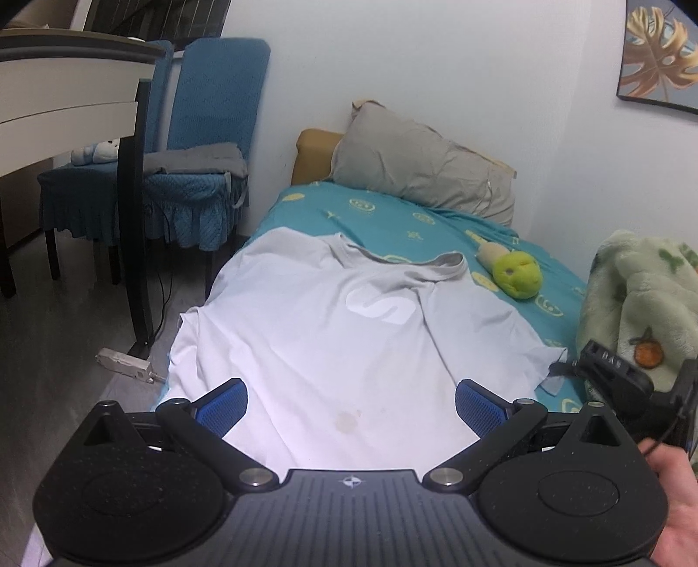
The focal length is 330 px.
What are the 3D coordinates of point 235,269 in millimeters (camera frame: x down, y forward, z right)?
(-52, 471, -178)

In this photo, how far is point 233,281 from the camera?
1.436 feet

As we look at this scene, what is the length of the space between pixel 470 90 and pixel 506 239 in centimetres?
64.4

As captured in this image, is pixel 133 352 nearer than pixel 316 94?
Yes

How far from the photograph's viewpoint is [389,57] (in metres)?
0.986

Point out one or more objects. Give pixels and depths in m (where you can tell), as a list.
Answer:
- power strip (124,362): 0.675 m
- desk (66,100)
- grey pillow (419,170): 1.027 m
- teal bed (393,218): 0.881 m
- pale grey T-shirt (332,332): 0.376 m
- green plush toy (517,275): 0.659 m

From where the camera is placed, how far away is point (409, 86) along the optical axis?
3.435 feet

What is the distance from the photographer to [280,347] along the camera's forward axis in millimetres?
332

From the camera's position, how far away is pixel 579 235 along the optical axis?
1.072 meters

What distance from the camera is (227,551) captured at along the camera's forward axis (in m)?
0.037

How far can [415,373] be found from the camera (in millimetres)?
354

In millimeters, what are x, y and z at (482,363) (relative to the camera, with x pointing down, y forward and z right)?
(74, 379, 162)

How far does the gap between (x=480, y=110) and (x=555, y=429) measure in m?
1.391

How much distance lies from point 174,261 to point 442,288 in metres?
1.064

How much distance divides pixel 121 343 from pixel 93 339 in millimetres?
107

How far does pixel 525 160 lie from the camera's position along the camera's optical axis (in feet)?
3.931

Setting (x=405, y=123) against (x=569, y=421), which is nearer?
(x=569, y=421)
